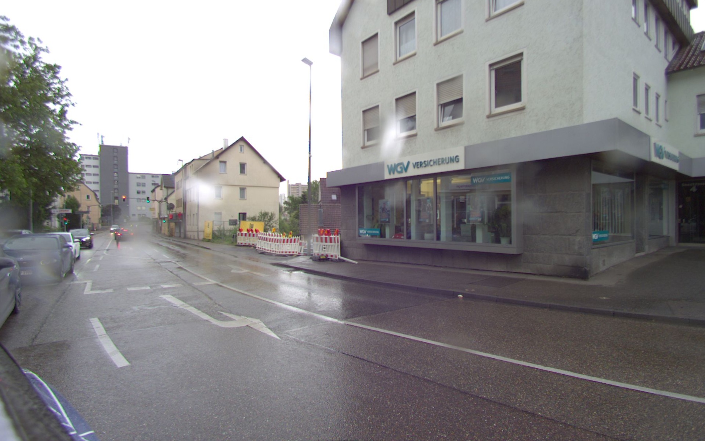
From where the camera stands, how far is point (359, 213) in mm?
14747

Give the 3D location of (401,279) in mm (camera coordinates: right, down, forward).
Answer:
(1547, 1655, 10323)

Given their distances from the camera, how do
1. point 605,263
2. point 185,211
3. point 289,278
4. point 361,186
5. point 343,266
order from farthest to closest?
1. point 185,211
2. point 289,278
3. point 361,186
4. point 343,266
5. point 605,263

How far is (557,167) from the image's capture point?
916 centimetres

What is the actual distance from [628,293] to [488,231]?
411cm

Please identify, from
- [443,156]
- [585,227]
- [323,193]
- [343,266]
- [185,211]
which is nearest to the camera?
[585,227]

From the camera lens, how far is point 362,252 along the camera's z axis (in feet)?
49.6

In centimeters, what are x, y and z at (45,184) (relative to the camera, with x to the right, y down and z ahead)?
(-2082, -235, 2527)

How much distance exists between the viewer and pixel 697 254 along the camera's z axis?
11.5m

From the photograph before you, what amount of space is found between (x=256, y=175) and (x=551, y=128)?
126 ft

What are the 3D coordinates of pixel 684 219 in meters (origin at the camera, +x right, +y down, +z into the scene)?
(13.22, 0.00, 14.35)

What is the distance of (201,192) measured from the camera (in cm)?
4069

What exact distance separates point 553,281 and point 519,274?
42.7 inches

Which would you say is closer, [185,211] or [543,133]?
[543,133]

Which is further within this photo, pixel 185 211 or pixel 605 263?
pixel 185 211

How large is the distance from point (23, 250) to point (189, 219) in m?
36.7

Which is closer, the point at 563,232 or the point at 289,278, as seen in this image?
the point at 563,232

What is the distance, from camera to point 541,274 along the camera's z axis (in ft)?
31.5

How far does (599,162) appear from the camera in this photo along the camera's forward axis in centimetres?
955

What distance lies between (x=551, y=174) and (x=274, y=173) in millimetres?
38889

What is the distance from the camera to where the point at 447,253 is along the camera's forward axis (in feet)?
38.8

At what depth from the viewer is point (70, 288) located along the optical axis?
31.6ft

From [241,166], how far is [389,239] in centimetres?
3607
